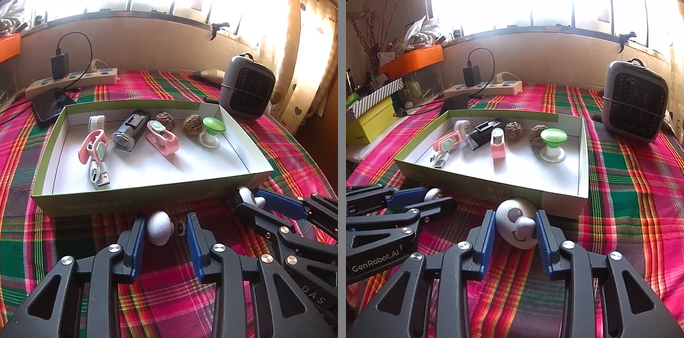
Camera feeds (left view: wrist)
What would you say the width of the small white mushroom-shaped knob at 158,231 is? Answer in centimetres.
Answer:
Approx. 2.0 centimetres.
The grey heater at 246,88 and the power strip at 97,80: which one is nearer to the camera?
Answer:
The grey heater.
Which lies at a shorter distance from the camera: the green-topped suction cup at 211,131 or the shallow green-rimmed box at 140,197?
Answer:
The shallow green-rimmed box.
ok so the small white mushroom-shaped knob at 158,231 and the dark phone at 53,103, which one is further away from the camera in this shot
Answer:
The dark phone.
